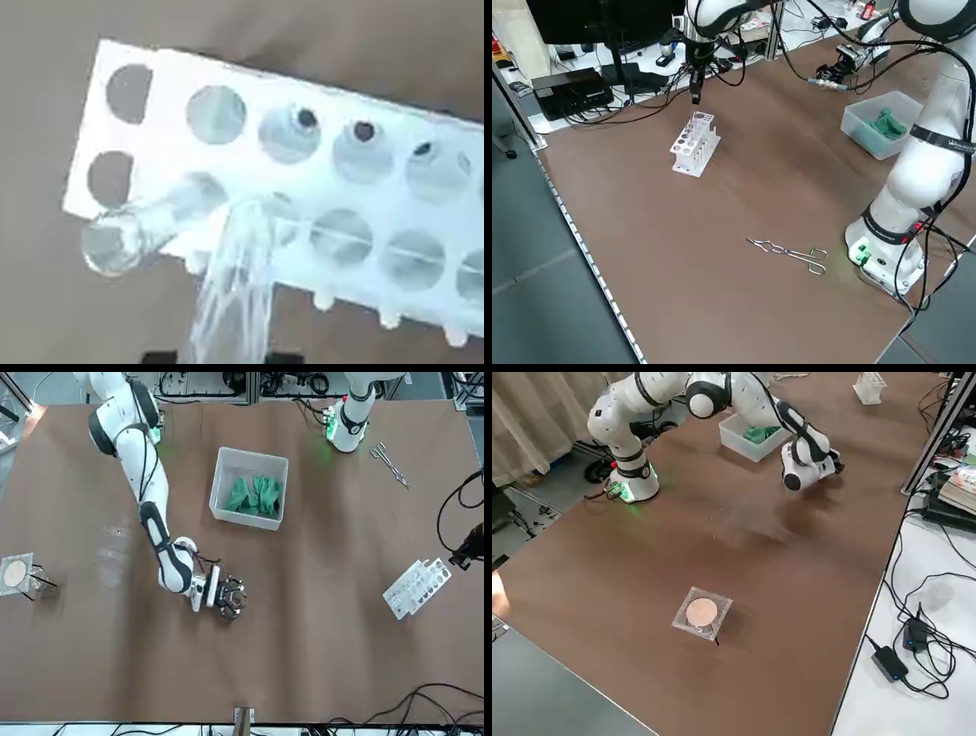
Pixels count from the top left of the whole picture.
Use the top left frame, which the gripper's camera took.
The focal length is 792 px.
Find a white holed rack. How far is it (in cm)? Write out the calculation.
Pixel: (369, 220)
Edges: (351, 301), (395, 104)
Apparent span = √((395 - 351)² + (301 - 104)²) = 202 px
True span ≈ 7.5 cm
Distance = focal length × true span / apparent span = 792 × 7.5 / 202 = 29.4 cm
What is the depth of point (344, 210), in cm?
29.4
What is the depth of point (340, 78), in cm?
38.6
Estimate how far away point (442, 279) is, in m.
0.290
